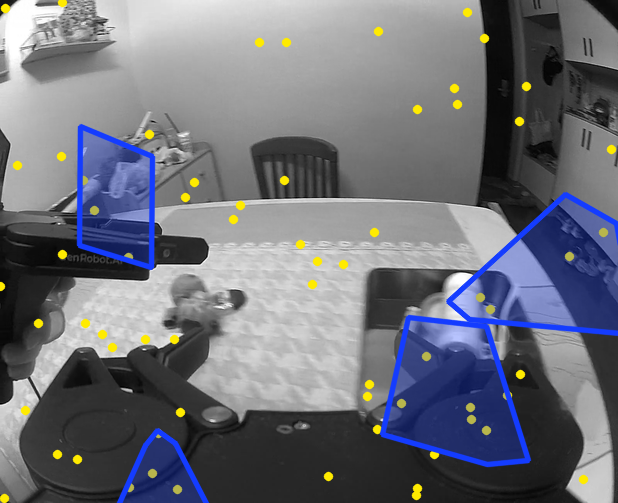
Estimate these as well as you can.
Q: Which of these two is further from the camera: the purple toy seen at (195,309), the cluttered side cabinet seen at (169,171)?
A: cluttered side cabinet
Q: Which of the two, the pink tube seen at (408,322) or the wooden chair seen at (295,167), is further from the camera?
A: wooden chair
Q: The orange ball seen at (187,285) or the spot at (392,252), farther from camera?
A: spot at (392,252)
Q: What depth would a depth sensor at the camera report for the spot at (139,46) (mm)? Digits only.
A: 941
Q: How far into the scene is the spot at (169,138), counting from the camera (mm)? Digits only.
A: 1114
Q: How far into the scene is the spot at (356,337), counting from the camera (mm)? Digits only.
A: 329
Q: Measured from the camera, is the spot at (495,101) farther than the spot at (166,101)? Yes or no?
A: Yes
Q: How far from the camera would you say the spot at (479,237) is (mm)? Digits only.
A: 464
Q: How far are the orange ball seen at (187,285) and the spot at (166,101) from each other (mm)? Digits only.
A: 1230
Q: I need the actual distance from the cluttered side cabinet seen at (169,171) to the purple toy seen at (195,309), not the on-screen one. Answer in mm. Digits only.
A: 886
